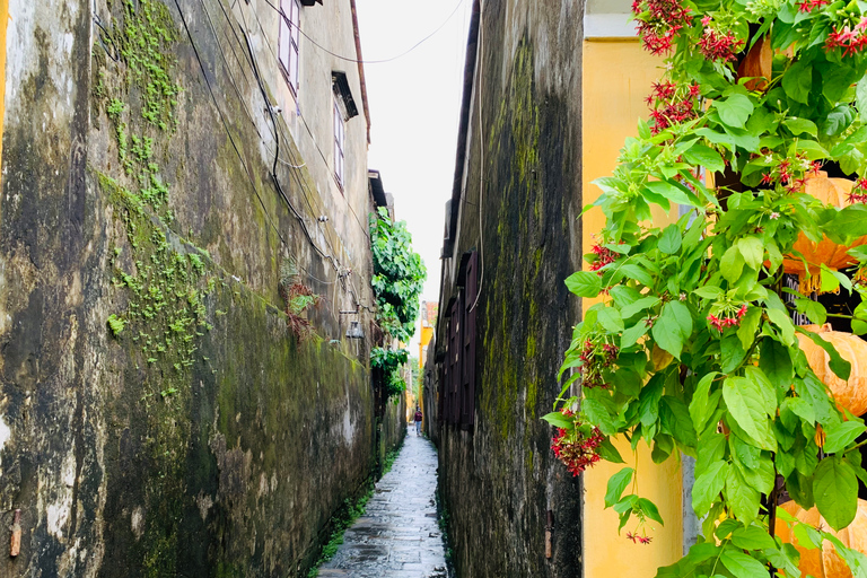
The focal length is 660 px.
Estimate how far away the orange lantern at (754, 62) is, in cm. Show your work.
Opposite edges: (766, 34), (763, 90)
True size ~ 14.1 cm
Size in the image = sqrt((766 - 763)**2 + (90 - 34)**2) = 56 px
Depth = focal length * true size / size in the image = 660 * 14.1 / 56 = 166.2 cm
